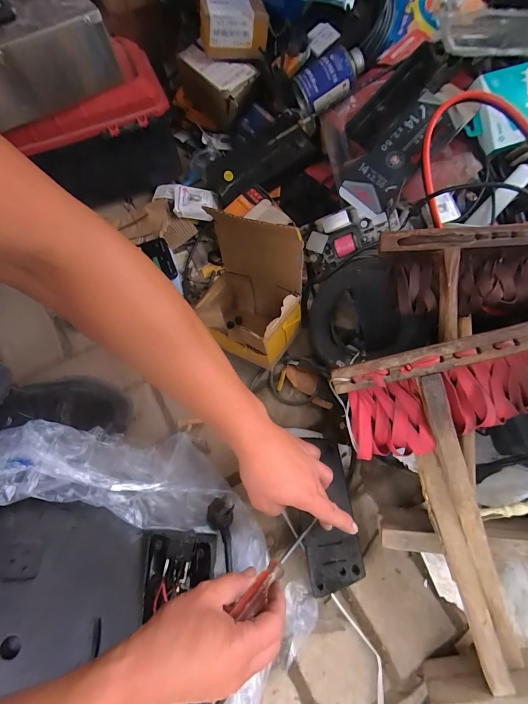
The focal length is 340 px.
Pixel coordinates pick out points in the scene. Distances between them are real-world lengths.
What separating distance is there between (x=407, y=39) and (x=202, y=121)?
399 mm

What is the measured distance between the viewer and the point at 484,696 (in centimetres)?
34.5

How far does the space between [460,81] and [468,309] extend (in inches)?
16.17

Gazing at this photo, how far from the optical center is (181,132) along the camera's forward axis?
697 millimetres

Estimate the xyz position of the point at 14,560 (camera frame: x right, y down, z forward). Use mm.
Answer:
(-266, 222, 372)

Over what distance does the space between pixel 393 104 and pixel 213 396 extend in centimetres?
59.4

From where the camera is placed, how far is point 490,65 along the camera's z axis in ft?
1.70

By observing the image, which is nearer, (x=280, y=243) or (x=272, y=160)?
(x=280, y=243)

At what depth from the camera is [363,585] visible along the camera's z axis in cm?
43.4

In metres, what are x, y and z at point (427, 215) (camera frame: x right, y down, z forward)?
(0.240, -0.200, 0.484)

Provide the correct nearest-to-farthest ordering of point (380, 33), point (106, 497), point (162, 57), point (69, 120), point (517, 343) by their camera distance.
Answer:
1. point (517, 343)
2. point (106, 497)
3. point (69, 120)
4. point (380, 33)
5. point (162, 57)

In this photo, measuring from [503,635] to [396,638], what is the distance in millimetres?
120

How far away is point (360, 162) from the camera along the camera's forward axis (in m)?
0.47

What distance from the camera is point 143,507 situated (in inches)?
15.82

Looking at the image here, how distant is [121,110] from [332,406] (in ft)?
1.80

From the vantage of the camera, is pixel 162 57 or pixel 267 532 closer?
pixel 267 532

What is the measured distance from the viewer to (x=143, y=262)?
0.26m

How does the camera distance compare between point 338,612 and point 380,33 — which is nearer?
point 338,612

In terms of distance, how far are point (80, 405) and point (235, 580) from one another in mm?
292

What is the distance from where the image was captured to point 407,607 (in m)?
0.42

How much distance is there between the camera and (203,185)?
0.63 m

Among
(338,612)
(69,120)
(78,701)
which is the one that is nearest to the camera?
(78,701)

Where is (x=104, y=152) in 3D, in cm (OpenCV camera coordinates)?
(-25.9, -32.7, 55.4)
